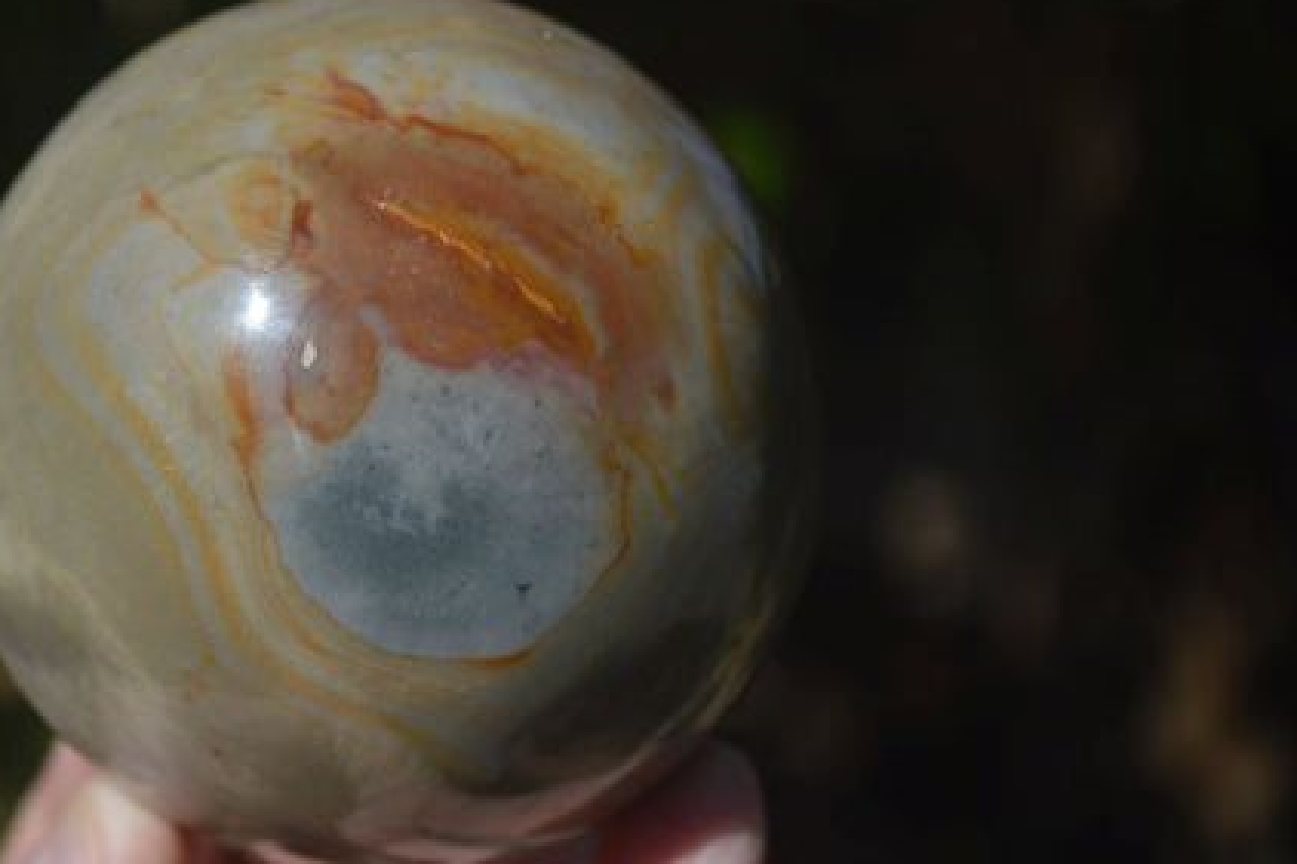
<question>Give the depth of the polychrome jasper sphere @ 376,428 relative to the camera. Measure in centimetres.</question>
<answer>It's roughly 22.2 centimeters from the lens.</answer>
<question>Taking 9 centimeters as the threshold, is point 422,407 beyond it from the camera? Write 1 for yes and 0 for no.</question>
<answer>1</answer>
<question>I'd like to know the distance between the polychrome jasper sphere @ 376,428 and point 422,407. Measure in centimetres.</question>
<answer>It's about 0.4 centimeters.</answer>
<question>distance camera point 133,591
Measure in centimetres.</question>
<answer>Roughly 22.9 centimeters.</answer>
